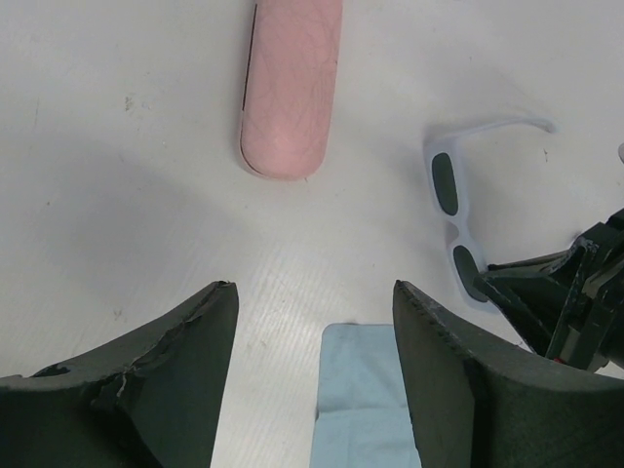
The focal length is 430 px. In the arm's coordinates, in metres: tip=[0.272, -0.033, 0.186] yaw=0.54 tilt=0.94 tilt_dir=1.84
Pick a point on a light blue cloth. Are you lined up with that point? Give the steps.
Light blue cloth: pixel (362, 426)
Going straight down, the gripper lands at: (234, 264)
Offset right in the picture: about 0.101 m
Offset up in the picture: about -0.131 m
Picture right, in the arm's axes = (cos(yaw), sin(yaw)) = (cos(0.54), sin(0.54)) = (0.858, 0.514)
Picture up, in the arm's axes = (-sin(yaw), cos(yaw)) = (-0.514, 0.858)
Move = offset right * picture right + offset up * picture up = 0.101 * (0.858, 0.514) + (-0.131) * (-0.514, 0.858) = (0.154, -0.060) m
Target = tip + move = (0.272, -0.033) + (0.154, -0.060) = (0.426, -0.093) m
Length of the move = sqrt(0.154^2 + (-0.060)^2) = 0.165 m
Lined up (within 0.02 m)? 0.165 >= 0.02, so no
